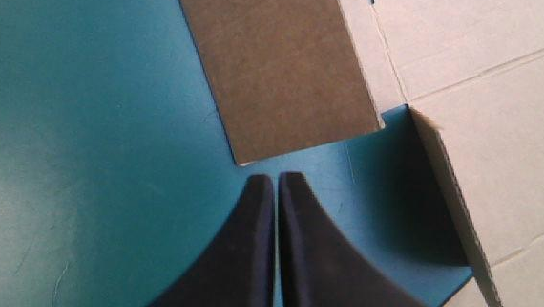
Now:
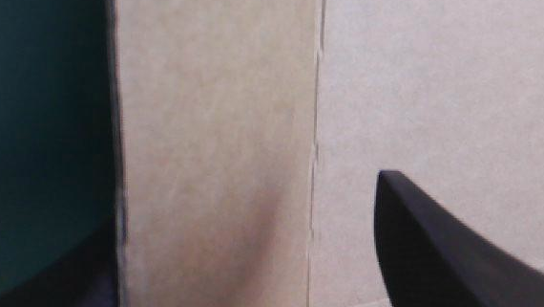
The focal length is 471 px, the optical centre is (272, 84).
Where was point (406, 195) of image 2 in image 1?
on the gripper
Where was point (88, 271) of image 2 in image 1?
on the gripper
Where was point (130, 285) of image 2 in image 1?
on the gripper
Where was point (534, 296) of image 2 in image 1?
on the gripper
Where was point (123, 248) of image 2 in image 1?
on the gripper
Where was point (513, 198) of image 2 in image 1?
out of view
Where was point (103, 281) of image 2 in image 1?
on the gripper
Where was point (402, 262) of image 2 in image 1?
on the gripper
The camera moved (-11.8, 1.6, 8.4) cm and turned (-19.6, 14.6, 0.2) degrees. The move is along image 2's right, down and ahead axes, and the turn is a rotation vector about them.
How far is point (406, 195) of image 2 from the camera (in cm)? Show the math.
In image 1: it moves with the camera, so can't triangulate
Depth ≈ 10.1 cm
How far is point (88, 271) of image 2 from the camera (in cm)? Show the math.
In image 1: it moves with the camera, so can't triangulate
Depth ≈ 7.6 cm
